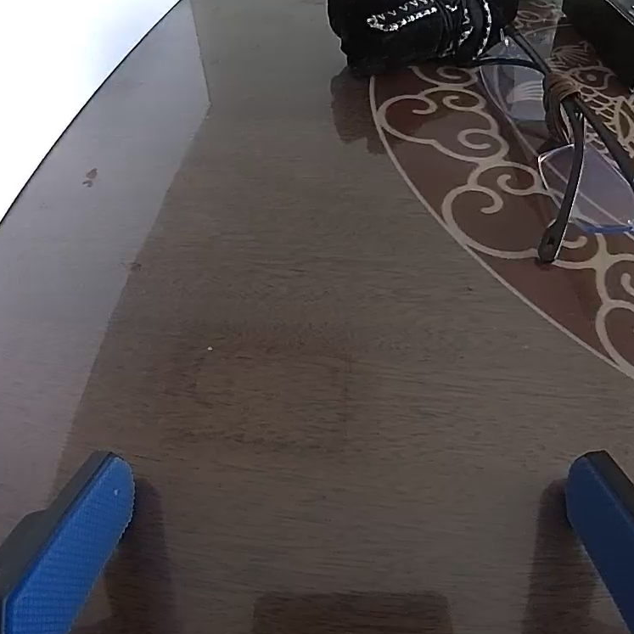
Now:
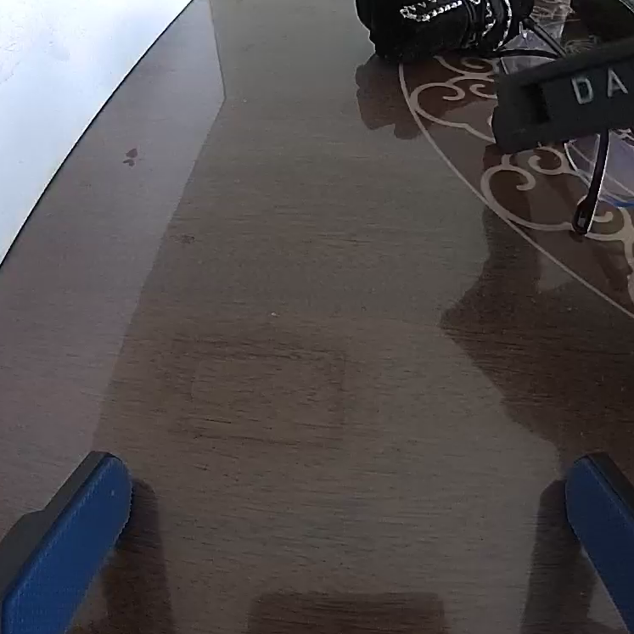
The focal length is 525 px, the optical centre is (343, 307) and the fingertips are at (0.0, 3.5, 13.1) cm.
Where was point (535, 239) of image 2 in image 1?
[497, 268]
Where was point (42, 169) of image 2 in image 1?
[3, 191]
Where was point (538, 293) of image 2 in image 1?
[494, 329]
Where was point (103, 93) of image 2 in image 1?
[71, 111]
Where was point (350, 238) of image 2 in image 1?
[295, 268]
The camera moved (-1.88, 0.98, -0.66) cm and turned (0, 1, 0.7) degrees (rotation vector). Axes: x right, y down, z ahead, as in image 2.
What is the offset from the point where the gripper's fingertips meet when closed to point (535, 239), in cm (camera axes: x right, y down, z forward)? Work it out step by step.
Same point in image 1: (497, 268)
Lens distortion: too large to triangulate
Depth ≈ 16.1 cm
Right of the camera ≈ 6.2 cm
Down from the camera ≈ -2.2 cm
From the fingertips = (right, down, depth) − fingertips = (6.2, -2.2, 16.1) − (0.0, 3.5, 13.1) = (6.2, -5.7, 3.0) cm
Is that point where the fingertips would close? no
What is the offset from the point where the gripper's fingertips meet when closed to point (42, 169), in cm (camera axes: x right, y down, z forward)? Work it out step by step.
Same point in image 1: (3, 191)
Lens distortion: too large to triangulate
Depth ≈ 17.4 cm
Right of the camera ≈ -11.7 cm
Down from the camera ≈ -5.4 cm
From the fingertips = (right, down, depth) − fingertips = (-11.7, -5.4, 17.4) − (0.0, 3.5, 13.1) = (-11.7, -8.9, 4.3) cm
Is that point where the fingertips would close? no
